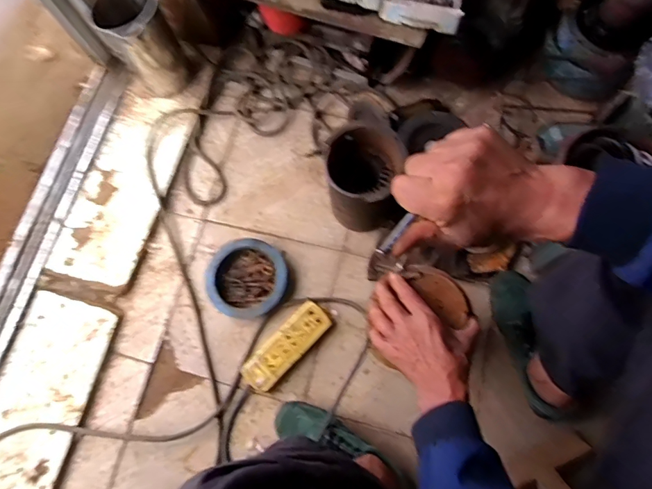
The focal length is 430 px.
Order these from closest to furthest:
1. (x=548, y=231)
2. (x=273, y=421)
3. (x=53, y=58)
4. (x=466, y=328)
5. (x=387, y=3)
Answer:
(x=548, y=231)
(x=466, y=328)
(x=387, y=3)
(x=273, y=421)
(x=53, y=58)

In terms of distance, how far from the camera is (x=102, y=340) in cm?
87.5

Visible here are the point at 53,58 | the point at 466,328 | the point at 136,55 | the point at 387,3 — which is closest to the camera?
the point at 466,328

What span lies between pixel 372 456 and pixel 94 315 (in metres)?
0.627

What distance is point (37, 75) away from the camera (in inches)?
41.24

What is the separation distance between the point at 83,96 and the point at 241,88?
393 mm

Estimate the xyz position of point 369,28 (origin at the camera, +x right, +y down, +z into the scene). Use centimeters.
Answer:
(7.8, -39.3, 77.7)

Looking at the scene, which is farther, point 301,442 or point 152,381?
point 152,381

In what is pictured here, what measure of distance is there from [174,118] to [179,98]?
0.058 metres

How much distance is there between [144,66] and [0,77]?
1.310 feet

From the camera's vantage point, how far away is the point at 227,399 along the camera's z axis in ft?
2.719

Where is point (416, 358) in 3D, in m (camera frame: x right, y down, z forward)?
(0.115, 0.143, 0.538)

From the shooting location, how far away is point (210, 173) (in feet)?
3.177

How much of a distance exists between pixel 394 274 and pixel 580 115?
23.24 inches

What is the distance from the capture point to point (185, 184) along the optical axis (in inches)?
37.92

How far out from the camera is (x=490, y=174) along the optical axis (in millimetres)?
329

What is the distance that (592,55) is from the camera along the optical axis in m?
0.876

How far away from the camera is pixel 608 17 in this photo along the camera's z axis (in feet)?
2.839

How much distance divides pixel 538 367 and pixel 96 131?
1047 mm

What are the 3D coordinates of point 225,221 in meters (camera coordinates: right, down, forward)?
(-0.221, -0.051, 0.935)

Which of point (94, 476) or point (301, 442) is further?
point (94, 476)

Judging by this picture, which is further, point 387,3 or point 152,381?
point 152,381

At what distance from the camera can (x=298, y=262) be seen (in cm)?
89.3
